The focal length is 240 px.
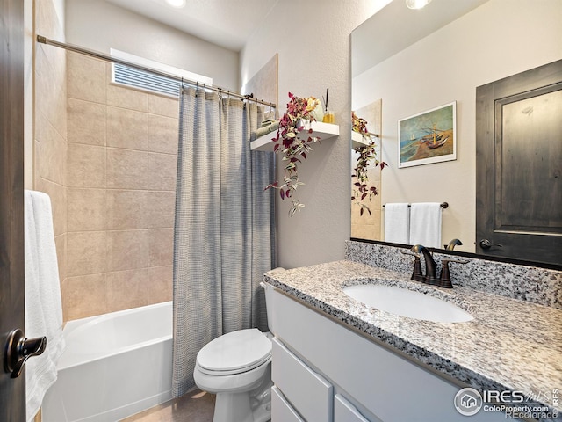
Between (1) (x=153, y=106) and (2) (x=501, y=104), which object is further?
(1) (x=153, y=106)

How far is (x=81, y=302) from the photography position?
1.84m

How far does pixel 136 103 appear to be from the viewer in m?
2.04

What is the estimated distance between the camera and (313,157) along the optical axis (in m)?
1.52

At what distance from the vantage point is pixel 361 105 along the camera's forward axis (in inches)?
47.6

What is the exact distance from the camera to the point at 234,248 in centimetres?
168

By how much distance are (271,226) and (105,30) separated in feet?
6.75

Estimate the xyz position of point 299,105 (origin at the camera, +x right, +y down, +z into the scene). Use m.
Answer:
(0.10, -0.57, 1.28)

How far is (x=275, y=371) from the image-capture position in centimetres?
94

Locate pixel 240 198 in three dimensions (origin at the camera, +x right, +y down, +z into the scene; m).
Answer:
(-0.29, -0.09, 1.71)

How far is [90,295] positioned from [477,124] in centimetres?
261

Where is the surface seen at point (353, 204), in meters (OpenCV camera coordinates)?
(0.39, -0.04, 1.26)

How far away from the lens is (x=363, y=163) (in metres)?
1.21

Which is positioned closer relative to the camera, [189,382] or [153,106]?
[189,382]

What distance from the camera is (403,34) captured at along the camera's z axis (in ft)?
3.38

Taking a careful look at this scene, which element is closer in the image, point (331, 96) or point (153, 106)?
point (331, 96)

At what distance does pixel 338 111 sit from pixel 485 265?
3.28 ft

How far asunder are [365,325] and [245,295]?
1.30 m

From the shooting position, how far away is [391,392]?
0.54 meters

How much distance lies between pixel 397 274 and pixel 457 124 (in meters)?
0.62

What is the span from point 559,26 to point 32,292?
1.94 m

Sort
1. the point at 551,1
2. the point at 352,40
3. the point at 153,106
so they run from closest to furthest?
the point at 551,1, the point at 352,40, the point at 153,106

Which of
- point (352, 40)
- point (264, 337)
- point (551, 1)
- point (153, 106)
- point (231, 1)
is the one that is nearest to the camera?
point (551, 1)
